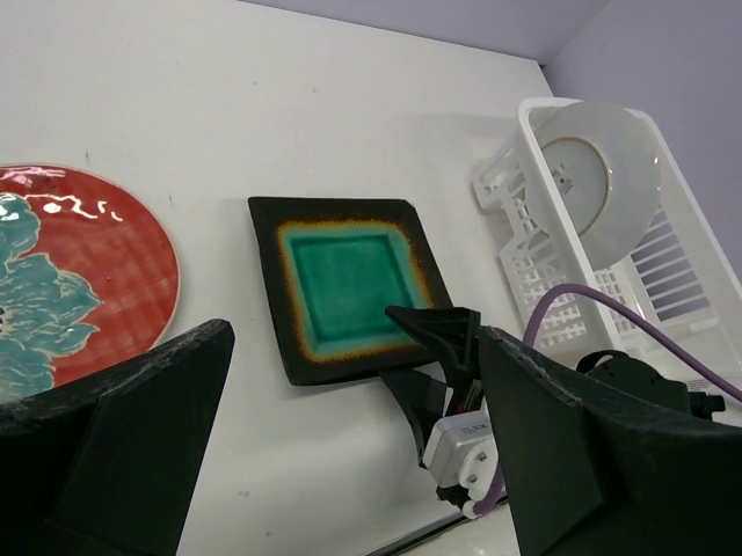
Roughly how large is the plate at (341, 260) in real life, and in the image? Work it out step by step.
Actual span ≈ 19.8 cm
Opposite edges: (338, 200), (374, 373)
Apparent span = √((374 - 338)² + (373 - 200)²) = 177 px
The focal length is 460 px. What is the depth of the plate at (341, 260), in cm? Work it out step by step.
Distance from the camera = focal length × actual span / apparent span = 460 × 19.8 / 177 = 51.5 cm
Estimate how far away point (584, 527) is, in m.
0.075
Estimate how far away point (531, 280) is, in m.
0.590
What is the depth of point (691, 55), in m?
0.712
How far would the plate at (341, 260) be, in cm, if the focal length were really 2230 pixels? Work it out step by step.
Distance from the camera = focal length × actual span / apparent span = 2230 × 19.8 / 177 = 249.5 cm
